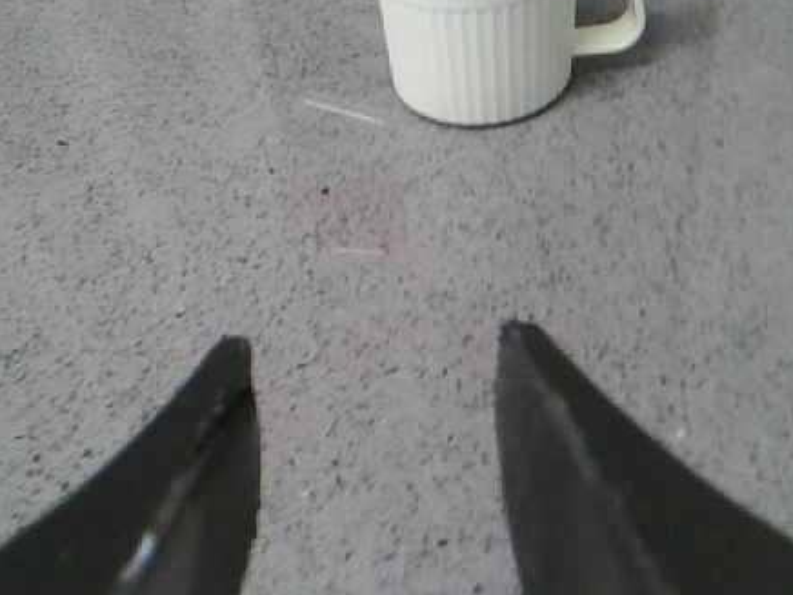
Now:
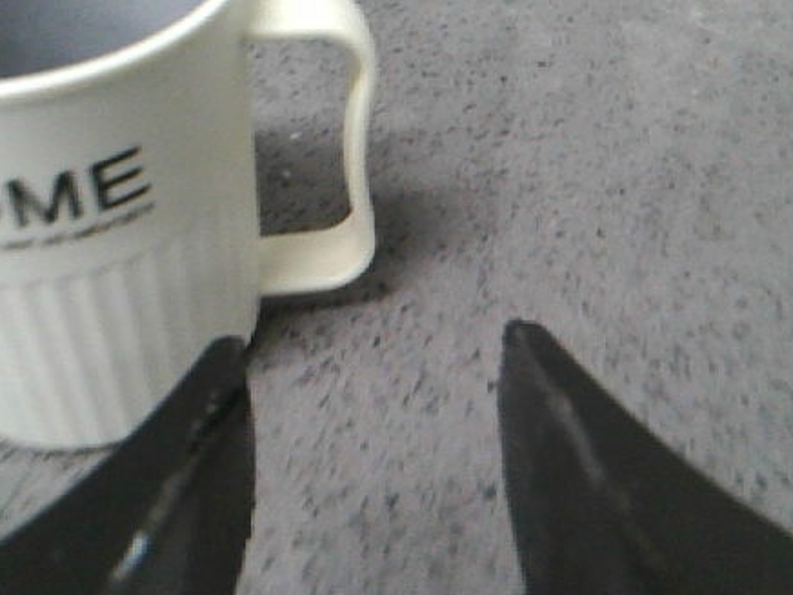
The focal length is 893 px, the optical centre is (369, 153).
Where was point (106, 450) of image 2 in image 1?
[495, 129]
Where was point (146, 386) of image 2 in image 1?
[521, 87]
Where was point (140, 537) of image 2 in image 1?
on the gripper
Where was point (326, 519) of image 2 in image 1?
[625, 152]
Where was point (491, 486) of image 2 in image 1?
[720, 140]
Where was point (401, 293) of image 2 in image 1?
[657, 62]
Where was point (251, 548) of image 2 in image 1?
[585, 162]
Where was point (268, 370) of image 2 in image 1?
[580, 96]
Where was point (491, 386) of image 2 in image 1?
[718, 100]
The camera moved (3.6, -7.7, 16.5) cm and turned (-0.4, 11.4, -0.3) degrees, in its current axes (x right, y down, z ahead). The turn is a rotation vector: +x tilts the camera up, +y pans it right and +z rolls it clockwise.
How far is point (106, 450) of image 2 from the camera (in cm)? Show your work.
Match in image 1: (495, 129)
Lens distortion: small
Without the rotation = (495, 129) rotated by (0.4, -11.4, 0.3) degrees = (317, 123)
Shift in y = 123 - 450 = -327 px
Pixels from centre = 123 - 153 = -30 px
Depth = (focal length * move down - pixels from centre * move ahead) / shift = (893 * (-7.7) - (-30) * 16.5) / (-327) = (-6876.1 - (-495)) / (-327) = -6381.1 / (-327) = 19.5 cm
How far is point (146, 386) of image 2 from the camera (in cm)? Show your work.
Match in image 1: (521, 87)
Lens distortion: small
Without the rotation = (521, 87) rotated by (0.4, -11.4, 0.3) degrees = (342, 82)
Shift in y = 82 - 386 = -304 px
Pixels from centre = 82 - 153 = -71 px
Depth = (focal length * move down - pixels from centre * move ahead) / shift = (893 * (-7.7) - (-71) * 16.5) / (-304) = (-6876.1 - (-1171.5)) / (-304) = -5704.6 / (-304) = 18.8 cm
